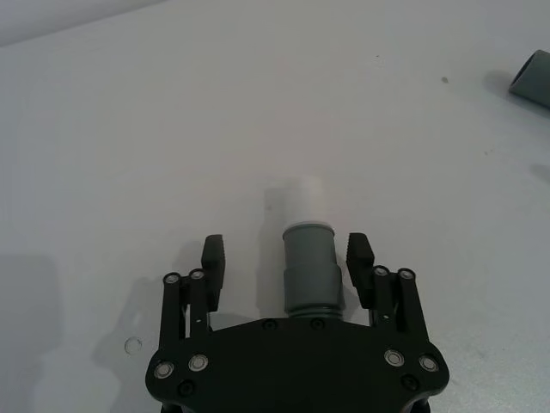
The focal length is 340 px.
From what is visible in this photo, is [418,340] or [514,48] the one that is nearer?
[418,340]

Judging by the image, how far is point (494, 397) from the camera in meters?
0.147

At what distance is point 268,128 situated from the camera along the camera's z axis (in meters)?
0.216

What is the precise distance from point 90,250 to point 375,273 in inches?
5.66

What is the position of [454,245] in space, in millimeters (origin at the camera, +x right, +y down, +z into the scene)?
(96, 20, 179)

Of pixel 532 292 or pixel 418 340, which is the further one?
pixel 532 292

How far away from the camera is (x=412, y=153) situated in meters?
0.206

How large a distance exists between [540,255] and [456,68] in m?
0.146

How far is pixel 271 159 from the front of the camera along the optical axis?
205 millimetres

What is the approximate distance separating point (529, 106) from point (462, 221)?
127 millimetres

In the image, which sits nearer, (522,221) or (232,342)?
(232,342)

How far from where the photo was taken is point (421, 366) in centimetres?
9.8

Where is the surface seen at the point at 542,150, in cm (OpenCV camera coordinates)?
(18.0, -3.9, 22.4)

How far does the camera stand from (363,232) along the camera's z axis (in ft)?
0.582

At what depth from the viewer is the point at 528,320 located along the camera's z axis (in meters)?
0.166

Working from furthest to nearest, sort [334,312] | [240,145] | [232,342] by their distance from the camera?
[240,145]
[334,312]
[232,342]

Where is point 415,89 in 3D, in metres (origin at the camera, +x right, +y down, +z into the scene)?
(0.098, -0.082, 0.233)

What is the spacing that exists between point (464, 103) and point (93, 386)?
27.4 centimetres

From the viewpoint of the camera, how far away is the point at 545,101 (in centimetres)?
23.8

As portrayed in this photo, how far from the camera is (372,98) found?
0.740ft

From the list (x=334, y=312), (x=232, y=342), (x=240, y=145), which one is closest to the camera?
(x=232, y=342)

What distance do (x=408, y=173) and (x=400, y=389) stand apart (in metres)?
0.135

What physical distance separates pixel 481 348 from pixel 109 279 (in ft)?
0.602
